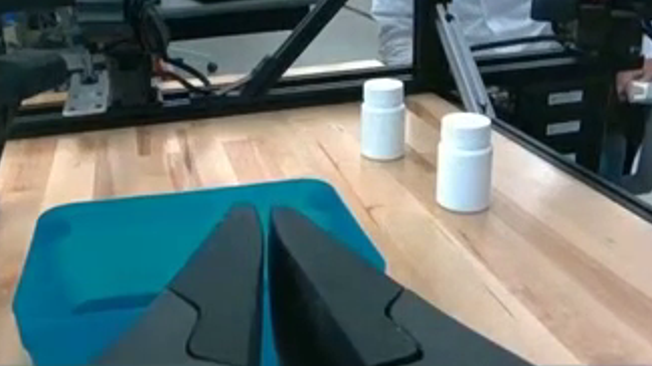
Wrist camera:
depth at the point at (81,63):
28.9 inches.
more distant: the point at (445,25) or the point at (602,358):
The point at (445,25).
estimated depth of the point at (282,236):
3.6 inches.
